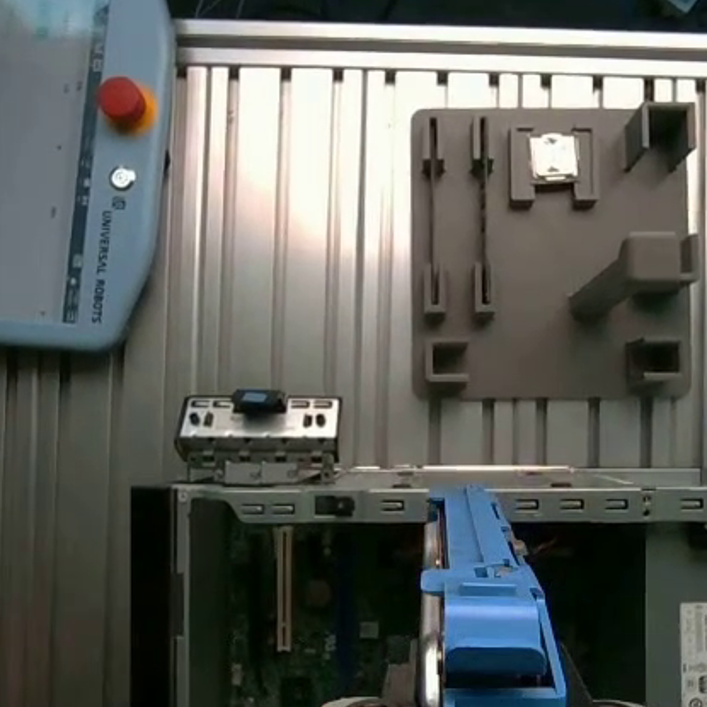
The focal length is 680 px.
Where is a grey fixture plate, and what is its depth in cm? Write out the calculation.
Location: (549, 249)
Edge pixels: (553, 109), (557, 399)
Span in pixels = √((557 − 553)² + (399 − 109)²) = 290 px
True span ≈ 21.7 cm
Depth = focal length × true span / span in pixels = 680 × 21.7 / 290 = 50.9 cm
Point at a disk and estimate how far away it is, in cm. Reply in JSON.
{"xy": [481, 626], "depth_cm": 11.2}
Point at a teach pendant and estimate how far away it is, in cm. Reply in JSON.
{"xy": [4, 164], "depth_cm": 47.4}
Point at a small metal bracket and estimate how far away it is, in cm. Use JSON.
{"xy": [261, 428], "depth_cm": 37.0}
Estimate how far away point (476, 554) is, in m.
0.15
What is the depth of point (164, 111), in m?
0.48
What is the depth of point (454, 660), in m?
0.11
